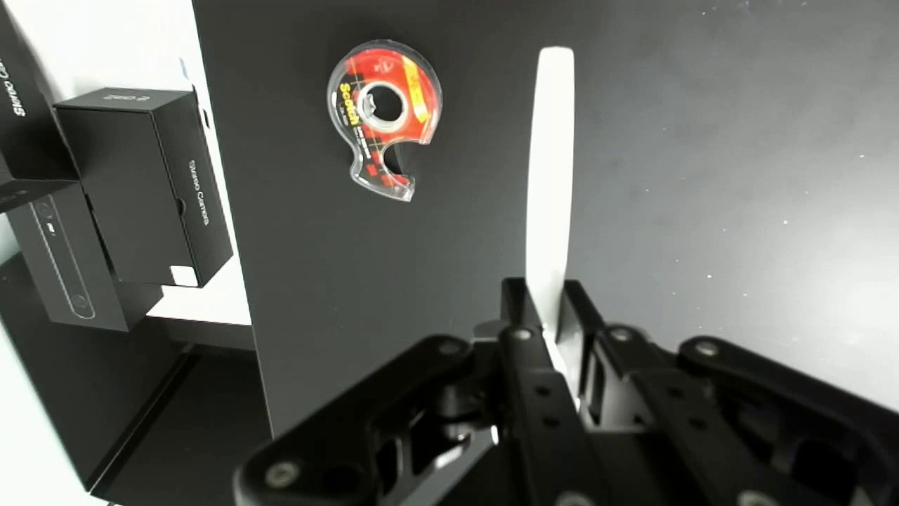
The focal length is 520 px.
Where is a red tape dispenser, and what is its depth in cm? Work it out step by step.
Location: (385, 95)
Endpoints: (356, 181), (403, 44)
Size in pixels = sqrt((403 - 356)**2 + (181 - 44)**2) = 145 px
Actual size ~ 8.6 cm
Distance = focal length * actual size / size in pixels = 520 * 8.6 / 145 = 30.8 cm
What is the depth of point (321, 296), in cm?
40.1
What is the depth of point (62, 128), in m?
0.494
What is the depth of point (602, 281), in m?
0.365
